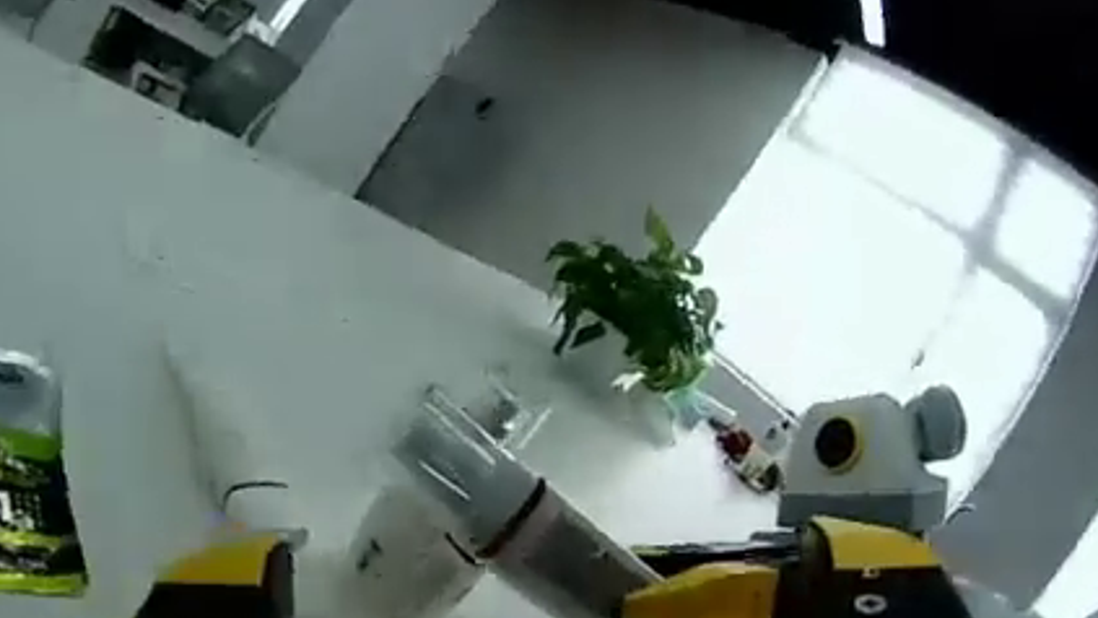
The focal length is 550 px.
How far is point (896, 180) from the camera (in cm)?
222.4
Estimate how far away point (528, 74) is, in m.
3.412
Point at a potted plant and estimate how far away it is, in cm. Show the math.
Location: (645, 297)
Edges: (605, 242), (661, 393)
Size in the image = √((661 - 605)² + (393 - 242)²) = 161 px
Real size ≈ 33.0 cm
Depth = focal length · real size / size in the image = 550 · 33.0 / 161 = 112.7 cm
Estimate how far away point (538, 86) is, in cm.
333.0
